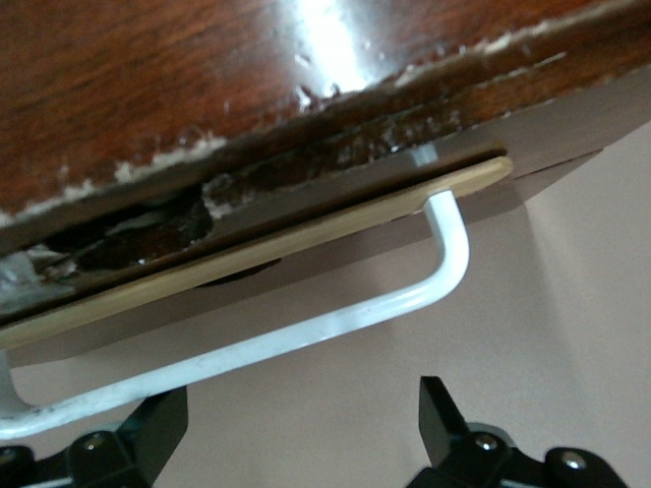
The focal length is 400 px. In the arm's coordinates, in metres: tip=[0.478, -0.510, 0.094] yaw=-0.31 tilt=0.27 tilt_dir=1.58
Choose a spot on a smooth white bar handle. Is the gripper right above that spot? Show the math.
Smooth white bar handle: at (21, 421)
Where the gripper would land: (327, 365)
Offset right in the picture ~ -0.079 m
Offset up in the picture ~ 0.004 m
Picture right, in the arm's axes = (cos(yaw), sin(yaw)) = (cos(-0.31), sin(-0.31)) = (0.952, -0.305)
Picture up, in the arm's axes = (-sin(yaw), cos(yaw)) = (0.305, 0.952)
Move = offset right * picture right + offset up * picture up = -0.079 * (0.952, -0.305) + 0.004 * (0.305, 0.952) = (-0.074, 0.028) m
Goal = tip + move = (0.478, -0.510) + (-0.074, 0.028) = (0.404, -0.482) m
Distance to move = sqrt((-0.074)**2 + 0.028**2) = 0.079 m
Lined up (within 0.02 m)? 0.079 >= 0.02, so no
